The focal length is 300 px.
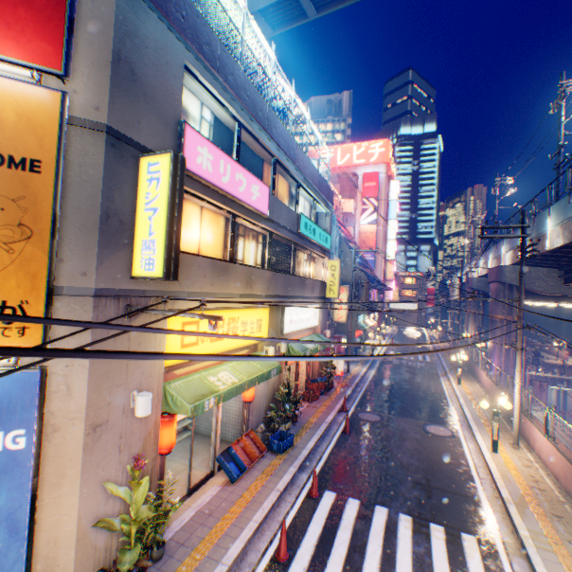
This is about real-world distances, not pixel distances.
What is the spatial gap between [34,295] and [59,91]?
346cm

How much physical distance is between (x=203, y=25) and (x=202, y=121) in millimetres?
2205

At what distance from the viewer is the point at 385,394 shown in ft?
63.8

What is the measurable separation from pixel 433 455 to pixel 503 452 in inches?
115

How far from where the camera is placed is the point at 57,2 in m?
5.09

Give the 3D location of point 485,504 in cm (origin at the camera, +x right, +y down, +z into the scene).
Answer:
(613, 671, 930)

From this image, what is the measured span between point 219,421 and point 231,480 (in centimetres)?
174

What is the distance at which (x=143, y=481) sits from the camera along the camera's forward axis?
246 inches

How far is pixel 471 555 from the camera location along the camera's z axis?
7392 millimetres

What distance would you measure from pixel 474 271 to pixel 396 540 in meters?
38.5

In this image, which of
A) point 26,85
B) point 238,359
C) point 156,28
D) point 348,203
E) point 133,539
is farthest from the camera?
point 348,203

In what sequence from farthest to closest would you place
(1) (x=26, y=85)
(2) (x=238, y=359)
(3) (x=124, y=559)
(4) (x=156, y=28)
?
(4) (x=156, y=28) > (3) (x=124, y=559) > (1) (x=26, y=85) > (2) (x=238, y=359)

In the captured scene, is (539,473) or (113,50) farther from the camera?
(539,473)

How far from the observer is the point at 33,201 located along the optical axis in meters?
4.99

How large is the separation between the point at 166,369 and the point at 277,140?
9.48 m

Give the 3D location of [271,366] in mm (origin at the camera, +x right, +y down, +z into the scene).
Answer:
(-532, 2941, 11029)

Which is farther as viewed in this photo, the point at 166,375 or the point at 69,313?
the point at 166,375

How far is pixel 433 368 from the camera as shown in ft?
90.5

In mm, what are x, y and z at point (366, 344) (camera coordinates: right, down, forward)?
(1102, 801, 4168)

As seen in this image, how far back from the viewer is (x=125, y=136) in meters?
5.91

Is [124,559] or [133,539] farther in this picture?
[133,539]

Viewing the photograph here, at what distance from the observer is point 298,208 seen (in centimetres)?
1631

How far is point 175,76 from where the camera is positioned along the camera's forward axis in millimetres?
7024
